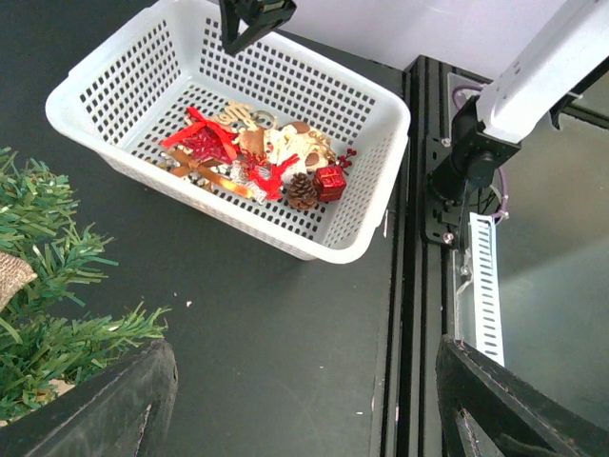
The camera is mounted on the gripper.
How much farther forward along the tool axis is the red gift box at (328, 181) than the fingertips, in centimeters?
38.5cm.
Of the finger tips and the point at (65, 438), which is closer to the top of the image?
The finger tips.
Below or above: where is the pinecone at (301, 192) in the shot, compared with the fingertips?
Above.
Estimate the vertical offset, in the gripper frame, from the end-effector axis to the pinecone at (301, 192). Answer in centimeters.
8.8cm down.
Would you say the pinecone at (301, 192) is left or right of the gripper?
Left.
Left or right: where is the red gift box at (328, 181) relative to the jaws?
Right.
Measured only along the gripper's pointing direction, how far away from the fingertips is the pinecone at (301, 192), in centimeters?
36.9cm.
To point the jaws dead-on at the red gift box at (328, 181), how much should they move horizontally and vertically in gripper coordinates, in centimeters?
2.2cm to the right, 7.8cm down.
